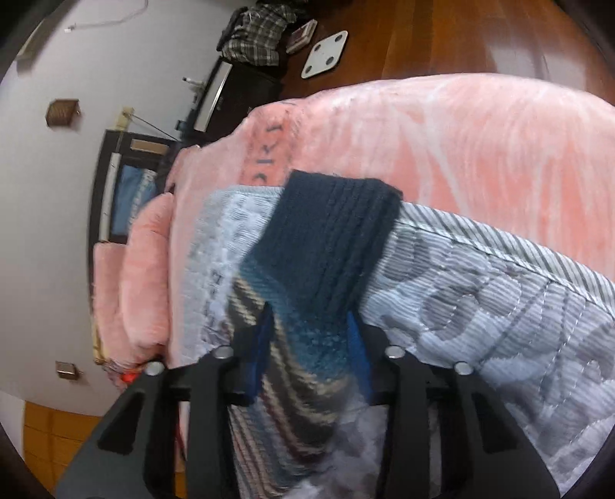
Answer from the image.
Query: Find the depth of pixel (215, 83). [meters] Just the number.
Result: 1.087
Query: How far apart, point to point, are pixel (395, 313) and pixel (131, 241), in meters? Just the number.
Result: 0.893
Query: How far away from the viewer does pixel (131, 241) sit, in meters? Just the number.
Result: 0.679
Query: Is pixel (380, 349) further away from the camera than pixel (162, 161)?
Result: No
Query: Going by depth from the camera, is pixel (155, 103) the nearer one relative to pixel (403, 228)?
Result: No
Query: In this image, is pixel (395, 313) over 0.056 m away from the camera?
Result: Yes
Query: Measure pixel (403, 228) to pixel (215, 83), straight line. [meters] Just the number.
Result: 1.541
